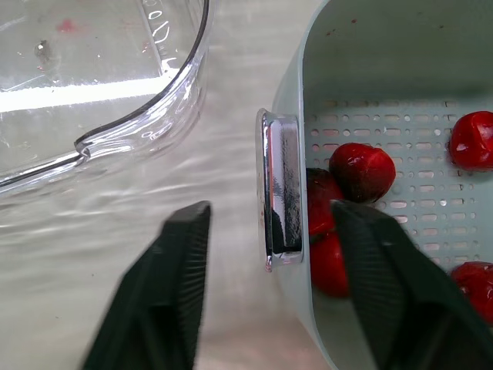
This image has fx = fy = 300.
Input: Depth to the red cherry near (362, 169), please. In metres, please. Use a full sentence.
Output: The z-distance from the camera to the red cherry near (362, 169) is 0.144 metres.
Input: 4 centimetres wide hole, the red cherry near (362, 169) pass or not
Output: Yes
